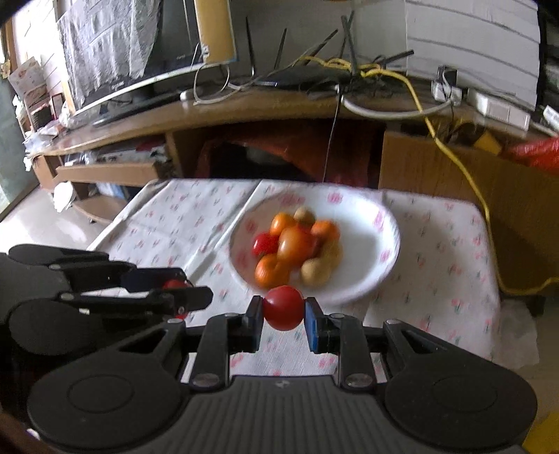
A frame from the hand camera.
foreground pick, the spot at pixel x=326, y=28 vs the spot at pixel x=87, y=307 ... The spot at pixel x=87, y=307.
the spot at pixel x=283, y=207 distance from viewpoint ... 13.0 inches.
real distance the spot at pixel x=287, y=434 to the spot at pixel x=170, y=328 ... 2.2 inches.
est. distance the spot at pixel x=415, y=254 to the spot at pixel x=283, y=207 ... 6.7 inches.
